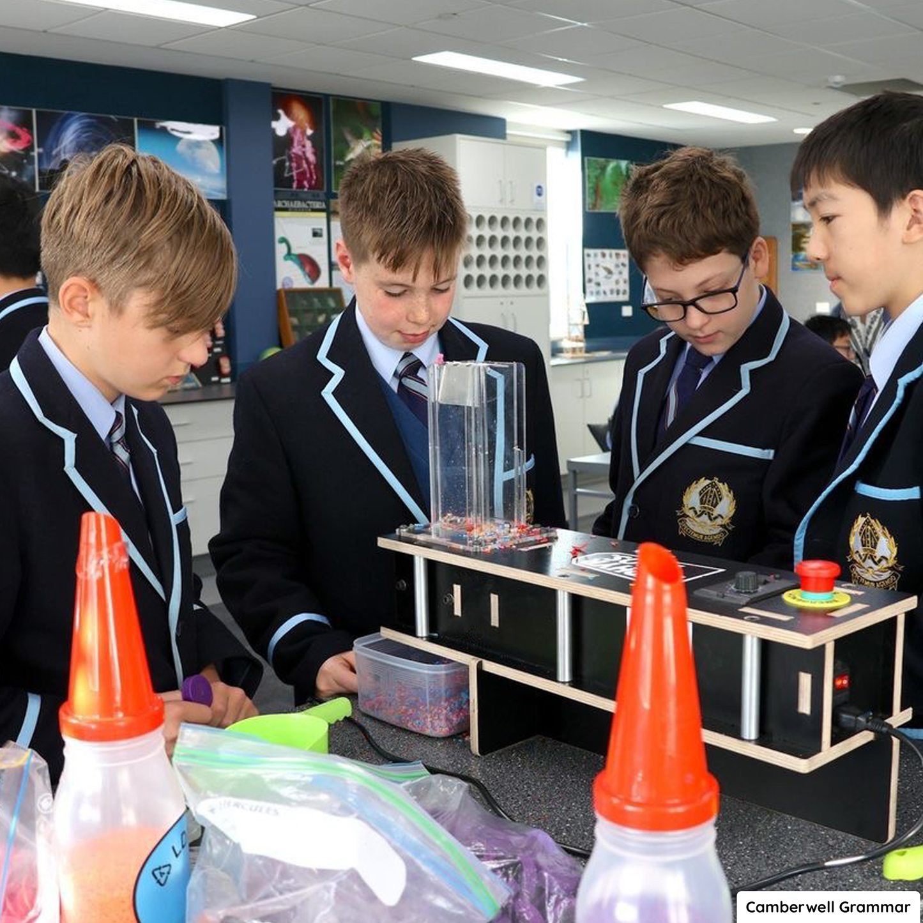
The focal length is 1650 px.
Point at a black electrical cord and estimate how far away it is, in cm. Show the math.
Pixel: (462, 776)
Edge pixels: (343, 719), (589, 856)
Size in pixels = √((589 - 343)² + (856 - 719)²) = 282 px
Physical size ≈ 25.5 cm
Distance from the camera = focal length × physical size / size in pixels = 1650 × 25.5 / 282 = 149.2 cm
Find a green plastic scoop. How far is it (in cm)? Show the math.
Pixel: (297, 725)
Edge pixels: (229, 730), (352, 713)
Size in pixels = √((352 - 229)² + (730 - 713)²) = 124 px
Physical size ≈ 10.1 cm
Distance from the camera = focal length × physical size / size in pixels = 1650 × 10.1 / 124 = 134.4 cm
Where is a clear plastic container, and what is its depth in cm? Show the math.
Pixel: (411, 686)
Edge pixels: (352, 649), (469, 719)
Size in pixels = √((469 - 352)² + (719 - 649)²) = 136 px
Physical size ≈ 13.6 cm
Distance from the camera = focal length × physical size / size in pixels = 1650 × 13.6 / 136 = 165.0 cm
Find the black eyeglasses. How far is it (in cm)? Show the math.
Pixel: (699, 302)
Edge pixels: (647, 312), (739, 287)
Size in pixels = √((739 - 647)² + (312 - 287)²) = 95 px
Physical size ≈ 11.4 cm
Distance from the camera = focal length × physical size / size in pixels = 1650 × 11.4 / 95 = 198.0 cm
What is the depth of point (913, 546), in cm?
158.6
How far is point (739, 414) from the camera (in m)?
1.989
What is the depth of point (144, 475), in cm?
167.8
